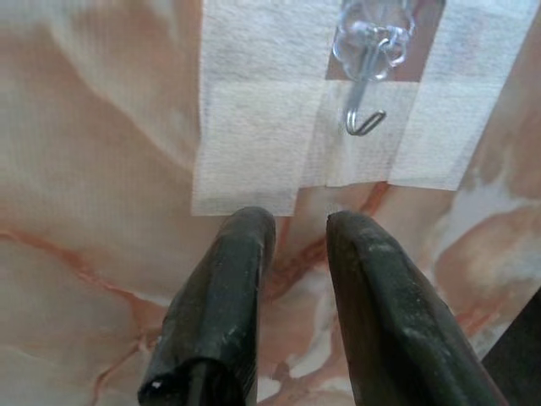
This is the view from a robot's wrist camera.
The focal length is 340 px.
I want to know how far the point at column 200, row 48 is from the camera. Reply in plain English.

Seen from the camera, the point at column 200, row 48 lies at a depth of 8.2 cm.

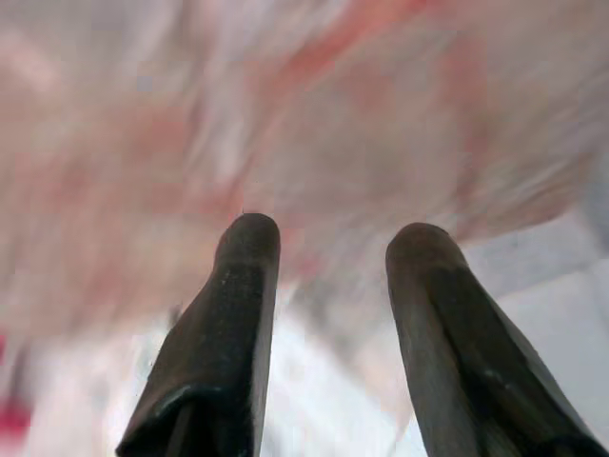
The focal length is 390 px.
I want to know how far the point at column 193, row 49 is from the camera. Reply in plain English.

Seen from the camera, the point at column 193, row 49 lies at a depth of 23.9 cm.

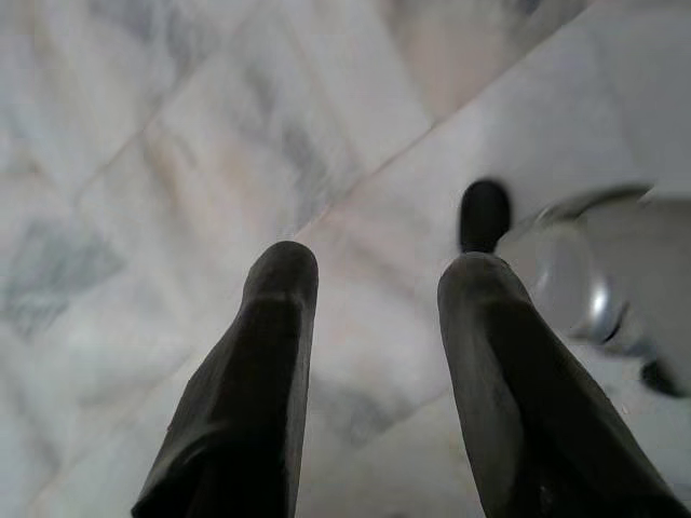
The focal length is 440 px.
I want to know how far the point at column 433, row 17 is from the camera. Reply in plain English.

Seen from the camera, the point at column 433, row 17 lies at a depth of 57.4 cm.

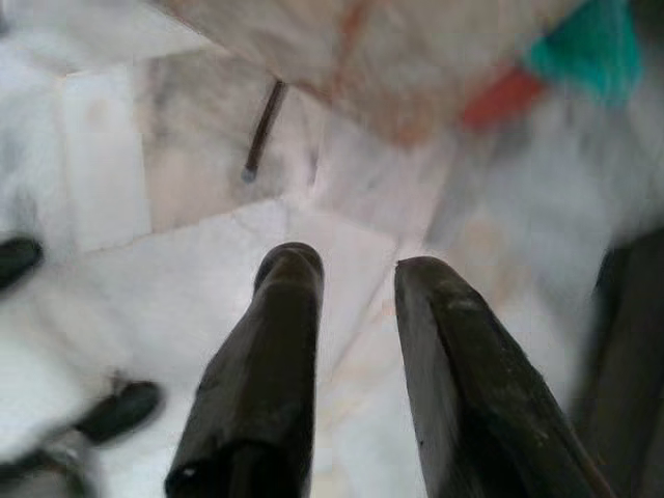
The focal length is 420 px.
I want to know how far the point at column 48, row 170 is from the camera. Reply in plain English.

Seen from the camera, the point at column 48, row 170 lies at a depth of 66.2 cm.

